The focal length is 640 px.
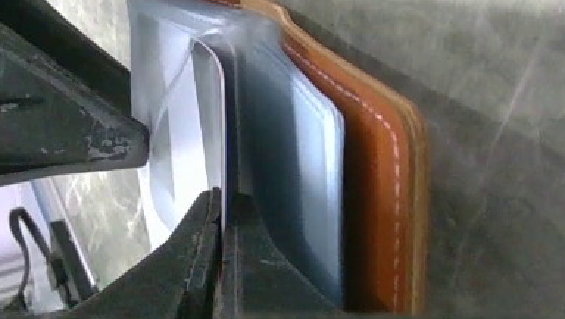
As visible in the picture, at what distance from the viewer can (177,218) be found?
19.1 centimetres

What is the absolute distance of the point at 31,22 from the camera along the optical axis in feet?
0.66

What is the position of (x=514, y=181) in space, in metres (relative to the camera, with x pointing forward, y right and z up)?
(0.106, 0.038, -0.003)

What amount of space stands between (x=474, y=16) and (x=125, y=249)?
280 mm

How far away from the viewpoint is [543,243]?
10.4 cm

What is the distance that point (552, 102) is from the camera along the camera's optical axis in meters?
0.10

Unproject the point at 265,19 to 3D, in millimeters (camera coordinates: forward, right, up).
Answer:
(145, -4, 32)

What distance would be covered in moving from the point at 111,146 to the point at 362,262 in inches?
3.98

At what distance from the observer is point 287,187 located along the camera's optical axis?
0.13 metres

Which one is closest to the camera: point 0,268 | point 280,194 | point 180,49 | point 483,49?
point 483,49

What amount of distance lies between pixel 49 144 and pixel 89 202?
0.741 ft

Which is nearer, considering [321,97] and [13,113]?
[321,97]

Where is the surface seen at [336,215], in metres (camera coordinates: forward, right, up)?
(0.114, 0.009, -0.010)

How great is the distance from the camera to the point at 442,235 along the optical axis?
124 mm

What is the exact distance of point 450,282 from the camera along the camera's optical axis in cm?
12.6

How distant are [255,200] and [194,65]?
4.0cm

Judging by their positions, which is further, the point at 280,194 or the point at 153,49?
the point at 153,49

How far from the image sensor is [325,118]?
114 millimetres

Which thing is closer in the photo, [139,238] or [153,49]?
[153,49]

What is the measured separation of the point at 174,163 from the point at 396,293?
0.09m

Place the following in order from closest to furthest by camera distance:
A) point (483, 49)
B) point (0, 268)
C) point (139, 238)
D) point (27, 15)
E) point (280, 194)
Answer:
point (483, 49) → point (280, 194) → point (27, 15) → point (139, 238) → point (0, 268)

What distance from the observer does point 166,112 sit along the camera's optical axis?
0.18m
